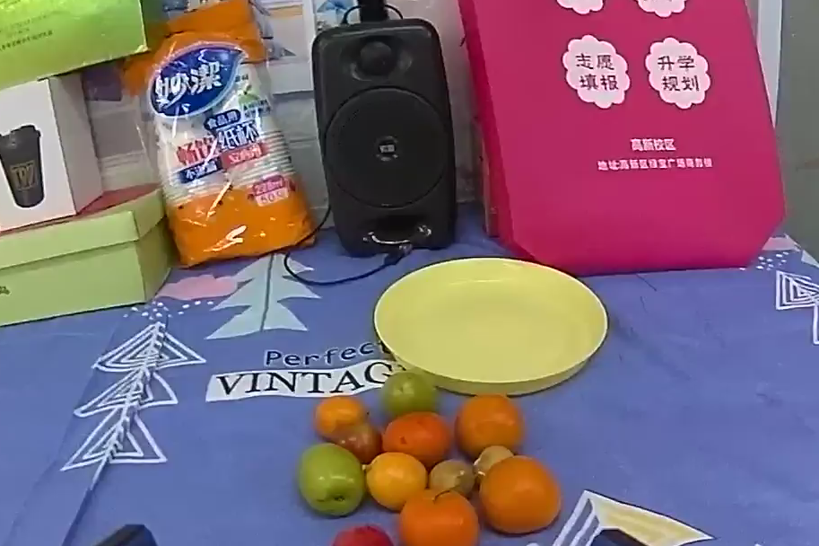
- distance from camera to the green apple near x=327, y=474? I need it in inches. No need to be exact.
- 15 in
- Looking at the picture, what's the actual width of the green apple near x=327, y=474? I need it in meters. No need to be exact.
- 0.04 m
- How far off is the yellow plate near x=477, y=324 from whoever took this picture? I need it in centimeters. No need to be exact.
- 55 cm
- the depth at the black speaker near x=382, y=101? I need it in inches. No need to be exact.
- 23 in
